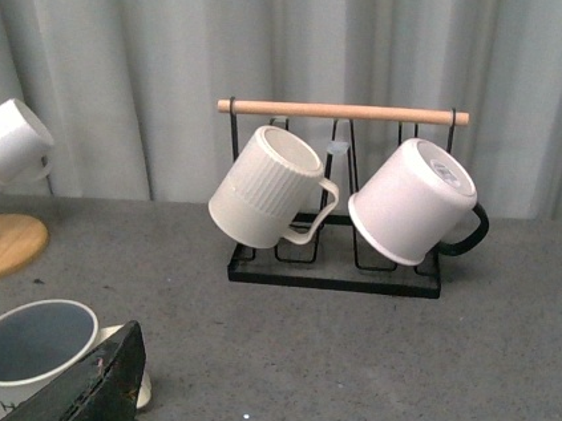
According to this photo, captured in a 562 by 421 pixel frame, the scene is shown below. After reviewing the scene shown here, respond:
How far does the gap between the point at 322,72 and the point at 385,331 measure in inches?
12.23

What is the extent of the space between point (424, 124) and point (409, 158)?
66mm

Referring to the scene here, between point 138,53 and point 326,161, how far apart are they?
0.886ft

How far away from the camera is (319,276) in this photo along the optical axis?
0.566 m

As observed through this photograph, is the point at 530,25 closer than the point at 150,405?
No

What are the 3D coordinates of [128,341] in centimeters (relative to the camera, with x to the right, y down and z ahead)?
(-2.6, 2.3, 9.2)

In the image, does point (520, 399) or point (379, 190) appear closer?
point (520, 399)

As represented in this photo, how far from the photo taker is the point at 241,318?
1.701ft

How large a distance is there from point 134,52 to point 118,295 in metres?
0.292

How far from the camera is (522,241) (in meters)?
0.626

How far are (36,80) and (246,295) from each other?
0.391 metres

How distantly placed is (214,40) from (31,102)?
271 millimetres

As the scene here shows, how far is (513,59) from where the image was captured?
1.991 feet

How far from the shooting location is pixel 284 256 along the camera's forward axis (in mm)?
597

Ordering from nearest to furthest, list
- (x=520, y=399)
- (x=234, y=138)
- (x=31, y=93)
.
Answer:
(x=520, y=399), (x=234, y=138), (x=31, y=93)

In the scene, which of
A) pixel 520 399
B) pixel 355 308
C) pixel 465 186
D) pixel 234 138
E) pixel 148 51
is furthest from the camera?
pixel 148 51

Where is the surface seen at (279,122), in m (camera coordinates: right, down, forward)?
(-0.001, -0.094, 0.571)

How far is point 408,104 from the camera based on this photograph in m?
0.649

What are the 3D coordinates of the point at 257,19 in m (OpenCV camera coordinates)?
(-0.027, -0.218, 0.605)

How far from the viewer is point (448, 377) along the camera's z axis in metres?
0.444

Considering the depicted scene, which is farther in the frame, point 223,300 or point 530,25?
point 530,25

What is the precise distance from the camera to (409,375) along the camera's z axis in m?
0.449

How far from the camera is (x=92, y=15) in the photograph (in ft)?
1.966
